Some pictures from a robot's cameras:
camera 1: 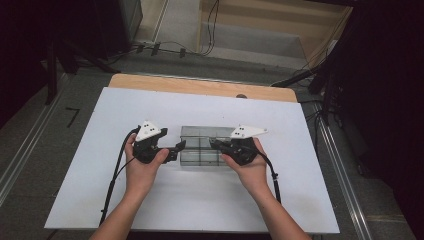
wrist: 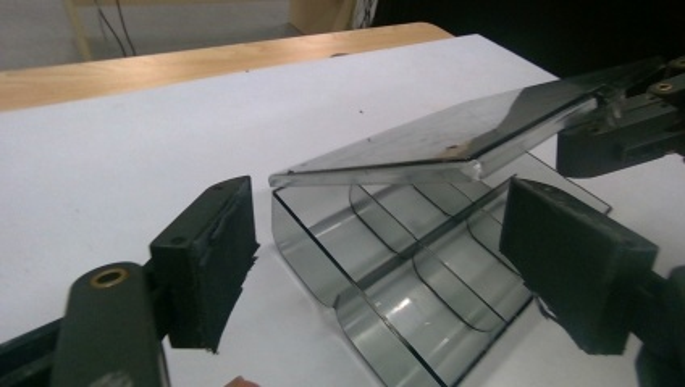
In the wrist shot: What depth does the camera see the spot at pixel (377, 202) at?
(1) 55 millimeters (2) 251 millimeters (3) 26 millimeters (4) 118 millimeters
(2)
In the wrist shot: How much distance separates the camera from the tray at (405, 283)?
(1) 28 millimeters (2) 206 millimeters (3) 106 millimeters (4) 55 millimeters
(2)
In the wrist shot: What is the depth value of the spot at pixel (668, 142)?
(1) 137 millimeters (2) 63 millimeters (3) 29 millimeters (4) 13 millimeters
(1)
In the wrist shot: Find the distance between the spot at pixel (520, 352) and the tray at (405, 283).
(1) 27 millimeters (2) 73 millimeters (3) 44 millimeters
(2)
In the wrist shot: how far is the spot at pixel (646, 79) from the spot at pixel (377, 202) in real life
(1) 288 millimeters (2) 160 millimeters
(2)
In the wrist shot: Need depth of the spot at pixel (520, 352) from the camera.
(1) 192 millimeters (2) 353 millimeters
(1)
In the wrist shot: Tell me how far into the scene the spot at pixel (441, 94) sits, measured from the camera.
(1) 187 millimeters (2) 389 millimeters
(2)
